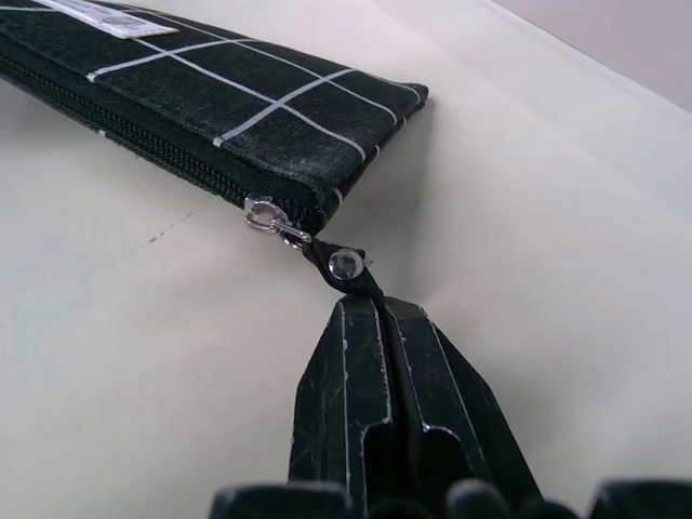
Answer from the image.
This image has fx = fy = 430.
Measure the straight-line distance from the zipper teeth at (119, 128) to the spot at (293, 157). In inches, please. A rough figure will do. 2 inches.
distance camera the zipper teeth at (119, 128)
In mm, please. 106 millimeters.
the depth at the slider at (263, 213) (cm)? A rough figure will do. 10 centimeters.
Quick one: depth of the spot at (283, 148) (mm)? 104 millimeters.
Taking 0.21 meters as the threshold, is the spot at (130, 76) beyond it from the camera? No.
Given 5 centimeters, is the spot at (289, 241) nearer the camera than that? No.
